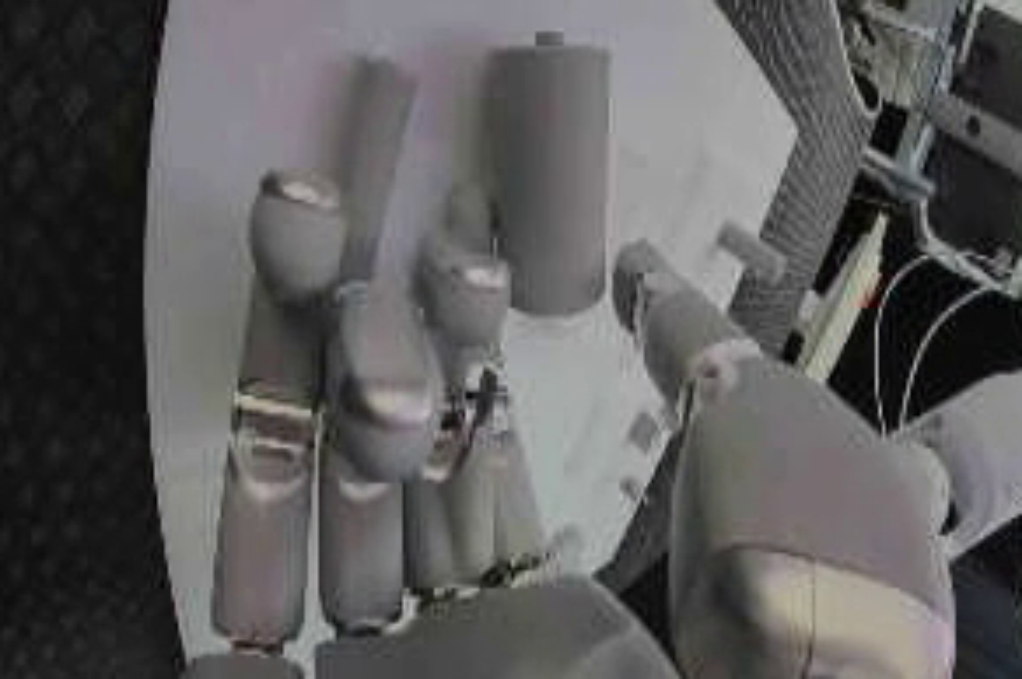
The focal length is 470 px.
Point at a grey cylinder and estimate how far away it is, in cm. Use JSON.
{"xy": [547, 99], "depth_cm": 11.9}
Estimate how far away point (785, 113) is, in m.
0.30
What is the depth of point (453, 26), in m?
0.12
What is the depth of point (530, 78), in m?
0.12
